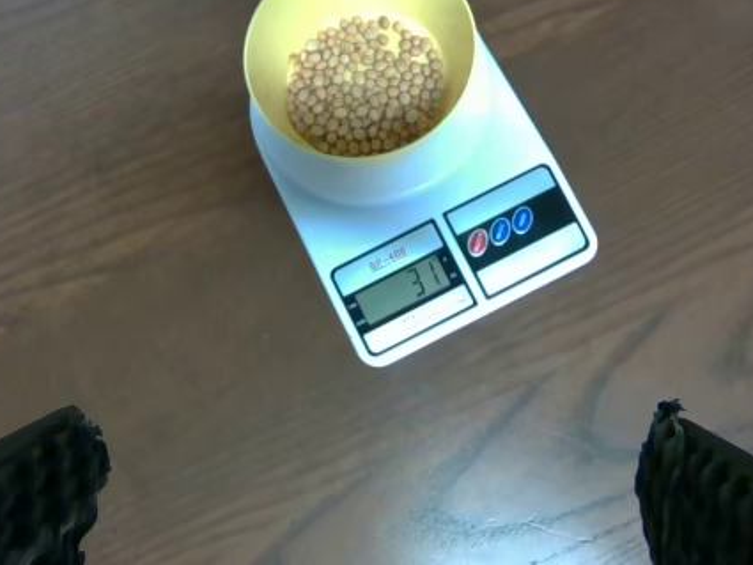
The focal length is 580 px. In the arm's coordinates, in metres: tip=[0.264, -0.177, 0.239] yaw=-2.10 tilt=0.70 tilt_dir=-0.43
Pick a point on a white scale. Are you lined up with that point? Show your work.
White scale: at (429, 257)
Going straight down, the gripper lands at: (407, 404)
Offset right in the picture: about 0.013 m
Offset up in the picture: about 0.082 m
Picture right, in the arm's axes = (cos(yaw), sin(yaw)) = (cos(-2.10), sin(-2.10)) = (-0.505, -0.863)
Picture up, in the arm's axes = (-sin(yaw), cos(yaw)) = (0.863, -0.505)
Move = offset right * picture right + offset up * picture up = 0.013 * (-0.505, -0.863) + 0.082 * (0.863, -0.505) = (0.064, -0.053) m
New position = tip + move = (0.264, -0.177) + (0.064, -0.053) = (0.328, -0.230) m
Distance to move = sqrt(0.064^2 + (-0.053)^2) = 0.083 m
Lined up (within 0.02 m)? 0.083 >= 0.02, so no
